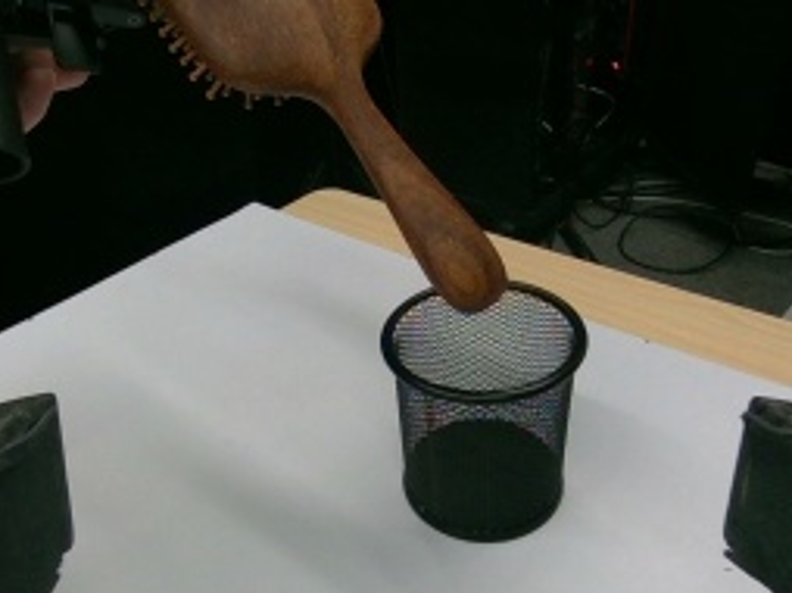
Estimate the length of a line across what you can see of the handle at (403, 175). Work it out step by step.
True size ≈ 10.0 cm
Edge pixels: (342, 84), (489, 305)
Size in the image = √((489 - 342)² + (305 - 84)²) = 265 px
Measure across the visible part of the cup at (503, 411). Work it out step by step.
True size ≈ 7.5 cm
Edge pixels: (399, 423), (569, 405)
Size in the image = √((569 - 399)² + (423 - 405)²) = 171 px
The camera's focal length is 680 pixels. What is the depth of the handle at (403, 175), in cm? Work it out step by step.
Distance from the camera = focal length · true size / size in the image = 680 · 10.0 / 265 = 25.7 cm
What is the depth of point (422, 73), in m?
1.68
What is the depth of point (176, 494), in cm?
38.4
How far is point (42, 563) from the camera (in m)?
0.08
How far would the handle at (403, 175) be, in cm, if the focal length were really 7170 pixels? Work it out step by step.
Distance from the camera = focal length · true size / size in the image = 7170 · 10.0 / 265 = 270.6 cm
